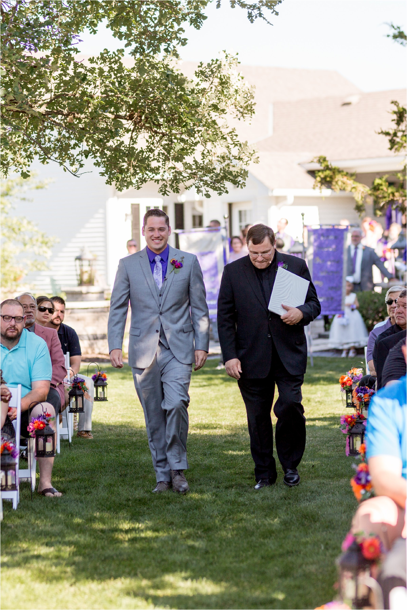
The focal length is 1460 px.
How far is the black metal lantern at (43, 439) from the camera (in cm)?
1043.3
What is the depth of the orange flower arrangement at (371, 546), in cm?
569.5
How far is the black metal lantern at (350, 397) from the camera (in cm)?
1274.0
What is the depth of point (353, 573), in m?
5.71
